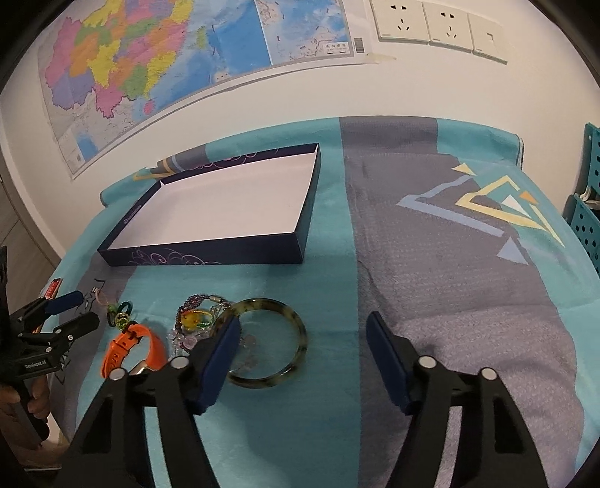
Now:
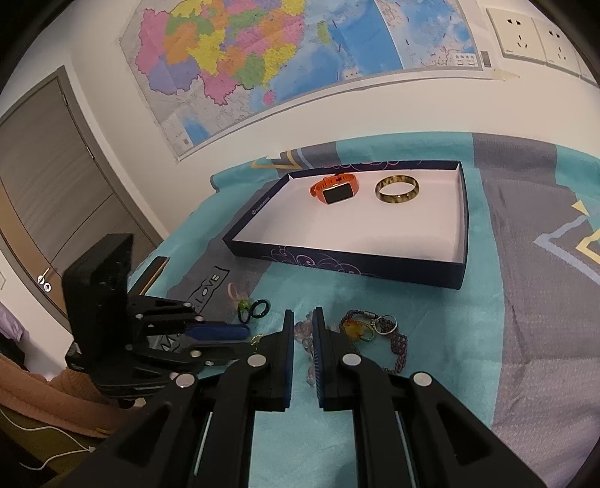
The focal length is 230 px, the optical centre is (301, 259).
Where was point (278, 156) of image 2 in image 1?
[156, 165]
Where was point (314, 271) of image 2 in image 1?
[170, 268]
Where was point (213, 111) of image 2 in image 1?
[102, 124]
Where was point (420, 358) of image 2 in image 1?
[259, 336]
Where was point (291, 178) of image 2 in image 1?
[162, 184]
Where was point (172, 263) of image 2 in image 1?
[64, 283]
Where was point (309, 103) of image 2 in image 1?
[183, 108]
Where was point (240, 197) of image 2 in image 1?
[122, 210]
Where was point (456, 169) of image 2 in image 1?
[314, 151]
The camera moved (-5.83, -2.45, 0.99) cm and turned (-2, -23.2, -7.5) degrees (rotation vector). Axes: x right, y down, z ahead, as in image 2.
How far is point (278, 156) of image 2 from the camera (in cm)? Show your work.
Same point in image 1: (156, 165)
Lens distortion: too large to triangulate
Estimated depth ≈ 49.0 cm
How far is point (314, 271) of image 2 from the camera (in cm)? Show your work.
Same point in image 1: (170, 268)
Lens distortion: too large to triangulate
Estimated depth ≈ 24.3 cm
